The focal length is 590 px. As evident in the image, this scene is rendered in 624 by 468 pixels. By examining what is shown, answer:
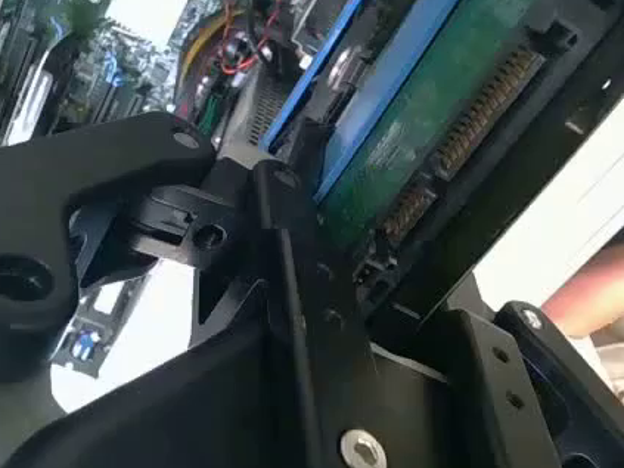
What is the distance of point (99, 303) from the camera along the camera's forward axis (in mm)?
449

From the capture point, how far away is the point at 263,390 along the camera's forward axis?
8.0cm

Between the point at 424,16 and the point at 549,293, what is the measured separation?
20.04 inches

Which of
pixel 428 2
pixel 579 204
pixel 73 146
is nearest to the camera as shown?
pixel 73 146

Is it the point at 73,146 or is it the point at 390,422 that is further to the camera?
the point at 73,146

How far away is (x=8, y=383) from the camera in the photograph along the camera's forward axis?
2.87 inches

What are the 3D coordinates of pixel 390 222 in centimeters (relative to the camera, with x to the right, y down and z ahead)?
(1.5, -0.2, 11.3)

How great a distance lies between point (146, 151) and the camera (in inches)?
4.14

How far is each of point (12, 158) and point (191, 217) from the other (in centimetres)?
3.6

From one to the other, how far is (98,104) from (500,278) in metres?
0.393

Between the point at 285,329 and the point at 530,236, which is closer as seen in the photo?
the point at 285,329

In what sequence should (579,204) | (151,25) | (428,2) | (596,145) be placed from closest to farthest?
(428,2)
(151,25)
(596,145)
(579,204)

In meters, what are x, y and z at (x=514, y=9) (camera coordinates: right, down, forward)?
(0.035, -0.038, 0.096)

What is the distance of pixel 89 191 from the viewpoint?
9.0 cm

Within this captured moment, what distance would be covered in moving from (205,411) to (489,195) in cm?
6.1

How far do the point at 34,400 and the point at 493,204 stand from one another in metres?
0.077

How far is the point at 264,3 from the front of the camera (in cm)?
35.5

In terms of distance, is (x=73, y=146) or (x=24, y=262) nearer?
(x=24, y=262)

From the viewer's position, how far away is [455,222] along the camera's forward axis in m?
0.107

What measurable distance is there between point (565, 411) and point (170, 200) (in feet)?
0.273

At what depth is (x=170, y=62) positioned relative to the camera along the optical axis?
42.4cm

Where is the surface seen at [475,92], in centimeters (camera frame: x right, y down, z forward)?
(2.8, -2.5, 9.9)

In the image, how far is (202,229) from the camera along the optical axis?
119mm
